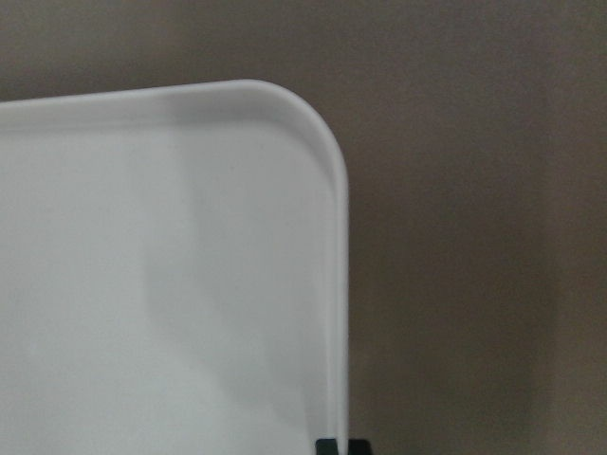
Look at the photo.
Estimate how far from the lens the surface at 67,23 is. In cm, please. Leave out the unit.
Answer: 22.1
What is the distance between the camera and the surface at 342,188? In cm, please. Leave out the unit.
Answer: 17.9
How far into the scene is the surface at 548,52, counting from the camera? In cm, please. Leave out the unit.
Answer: 15.9
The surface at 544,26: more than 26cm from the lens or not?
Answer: No
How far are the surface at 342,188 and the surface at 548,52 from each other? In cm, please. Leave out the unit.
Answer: 9.0
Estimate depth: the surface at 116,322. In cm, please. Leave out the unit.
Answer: 18.3
